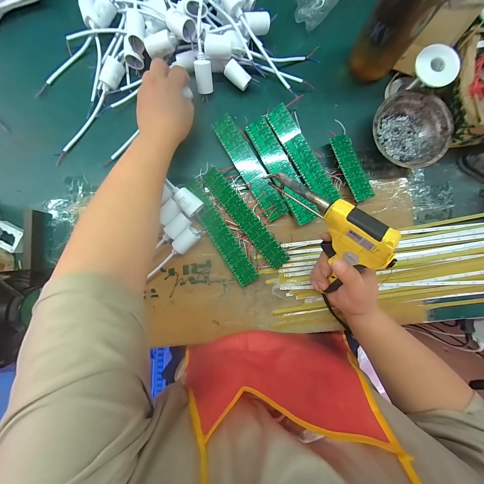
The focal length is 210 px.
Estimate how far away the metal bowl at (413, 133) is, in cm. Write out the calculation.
Edge pixels: (372, 128), (453, 128)
True size: about 14.2 cm
Size in pixels = 453 - 372 = 81 px
Depth = focal length * true size / size in pixels = 210 * 14.2 / 81 = 36.8 cm
